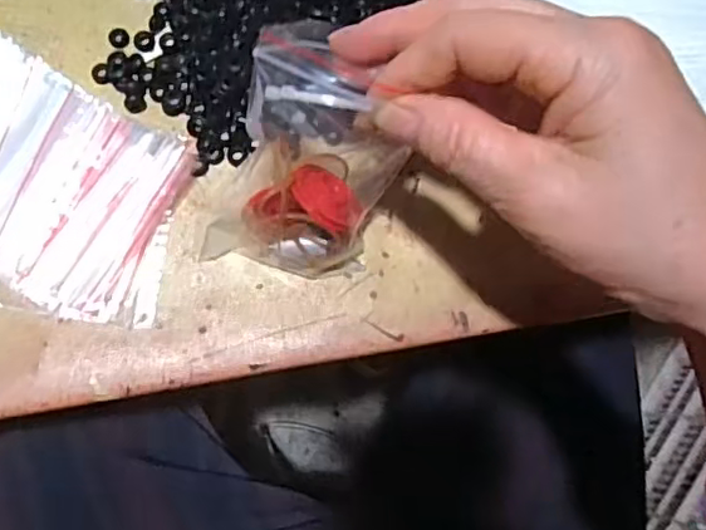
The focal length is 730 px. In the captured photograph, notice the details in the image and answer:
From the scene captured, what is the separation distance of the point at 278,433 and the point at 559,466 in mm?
560

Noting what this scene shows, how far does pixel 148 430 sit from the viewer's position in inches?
16.73

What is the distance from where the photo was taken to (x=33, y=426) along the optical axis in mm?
381

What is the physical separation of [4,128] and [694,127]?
268mm

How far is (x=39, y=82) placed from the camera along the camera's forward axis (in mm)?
314

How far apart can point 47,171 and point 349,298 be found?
14.5 cm

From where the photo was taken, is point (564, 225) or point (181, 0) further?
point (181, 0)

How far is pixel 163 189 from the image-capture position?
31.7 centimetres

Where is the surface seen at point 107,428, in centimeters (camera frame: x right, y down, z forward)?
(-13.9, 9.0, 40.7)

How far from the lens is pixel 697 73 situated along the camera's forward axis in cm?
34.4

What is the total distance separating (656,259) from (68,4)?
27.4cm

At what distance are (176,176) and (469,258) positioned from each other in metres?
0.134

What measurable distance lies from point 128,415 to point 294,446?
0.614m

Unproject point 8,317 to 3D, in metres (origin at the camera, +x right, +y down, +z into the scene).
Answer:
(-0.149, 0.022, 0.301)

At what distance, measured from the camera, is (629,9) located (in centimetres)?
34.8

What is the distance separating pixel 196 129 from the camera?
1.063 ft

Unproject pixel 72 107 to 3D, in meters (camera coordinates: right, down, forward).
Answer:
(-0.130, -0.072, 0.315)

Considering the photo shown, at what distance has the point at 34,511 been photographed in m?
0.383

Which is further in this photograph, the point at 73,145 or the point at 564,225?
the point at 73,145

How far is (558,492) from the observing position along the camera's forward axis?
0.507m
